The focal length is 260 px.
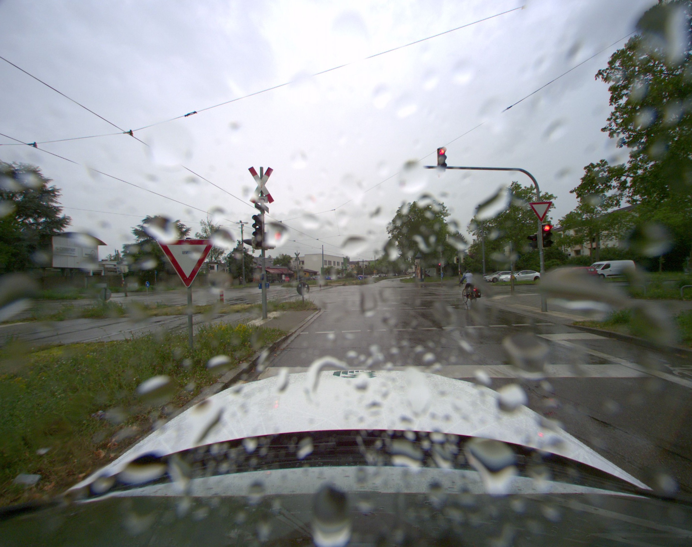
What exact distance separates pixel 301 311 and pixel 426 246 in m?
46.6

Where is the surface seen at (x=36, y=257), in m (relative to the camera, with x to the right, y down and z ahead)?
(-43.86, -1.94, 36.13)

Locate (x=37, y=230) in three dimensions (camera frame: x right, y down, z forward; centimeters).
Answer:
(-4387, -575, 3622)

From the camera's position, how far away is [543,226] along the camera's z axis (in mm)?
37664

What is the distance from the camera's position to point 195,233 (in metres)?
48.3

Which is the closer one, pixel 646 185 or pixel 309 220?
pixel 309 220

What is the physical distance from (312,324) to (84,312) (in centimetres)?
1114

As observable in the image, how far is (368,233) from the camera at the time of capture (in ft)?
118

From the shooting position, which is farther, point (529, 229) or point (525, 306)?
point (529, 229)

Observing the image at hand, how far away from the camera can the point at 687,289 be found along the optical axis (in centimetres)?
1047

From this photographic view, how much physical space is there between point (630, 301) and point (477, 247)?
36673 millimetres

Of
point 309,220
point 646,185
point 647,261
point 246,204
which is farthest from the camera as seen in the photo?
point 647,261

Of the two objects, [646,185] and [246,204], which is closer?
[246,204]

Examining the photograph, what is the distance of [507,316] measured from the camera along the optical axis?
858 cm

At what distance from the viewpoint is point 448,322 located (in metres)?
7.79

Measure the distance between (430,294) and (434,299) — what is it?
9.54 feet

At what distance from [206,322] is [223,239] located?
4984cm

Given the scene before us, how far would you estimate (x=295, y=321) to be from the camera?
826cm

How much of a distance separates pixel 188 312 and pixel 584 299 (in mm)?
17023

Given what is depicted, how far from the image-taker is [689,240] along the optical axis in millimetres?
47085

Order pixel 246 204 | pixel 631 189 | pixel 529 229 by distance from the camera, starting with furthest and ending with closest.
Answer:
pixel 529 229
pixel 631 189
pixel 246 204

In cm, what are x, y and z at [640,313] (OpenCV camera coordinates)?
(820, 116, 733)

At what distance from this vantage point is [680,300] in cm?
937
